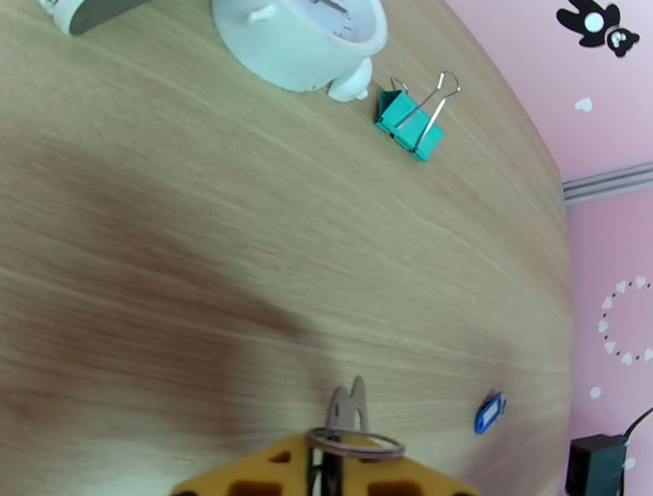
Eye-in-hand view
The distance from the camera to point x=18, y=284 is 9.1 cm.
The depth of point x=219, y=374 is 13.6 cm.
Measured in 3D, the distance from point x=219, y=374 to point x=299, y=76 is 13.7 cm.
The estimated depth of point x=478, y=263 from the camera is 30.1 cm.
